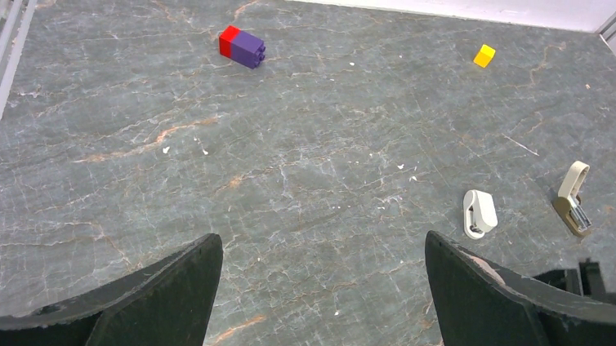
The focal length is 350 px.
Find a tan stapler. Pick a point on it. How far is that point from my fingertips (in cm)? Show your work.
Where the fingertips would meet: pixel (322, 241), depth ~ 14.9 cm
Tan stapler: pixel (567, 201), depth ~ 51.3 cm
Ahead = object depth - fingertip depth = 51.3 - 14.9 = 36.4 cm
Right of the fingertips ~ 35.5 cm
Down from the fingertips ~ -1.1 cm
Straight-line distance = sqrt(ahead**2 + right**2 + down**2) = sqrt(36.4**2 + 35.5**2 + (-1.1)**2) = 50.9 cm
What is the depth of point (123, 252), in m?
0.375
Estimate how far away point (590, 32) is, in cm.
80.1
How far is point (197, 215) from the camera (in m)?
0.411
